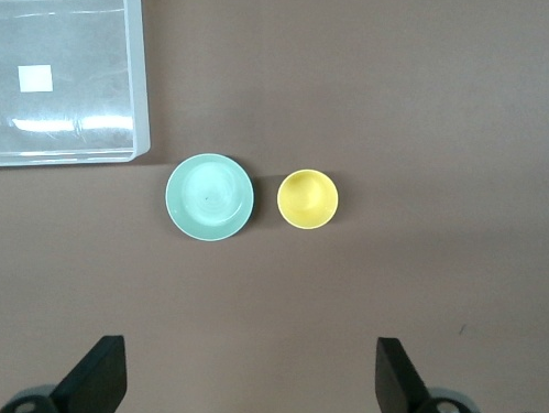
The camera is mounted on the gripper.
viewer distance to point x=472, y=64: 604 mm
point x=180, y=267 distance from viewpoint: 637 mm
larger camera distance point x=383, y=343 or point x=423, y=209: point x=423, y=209
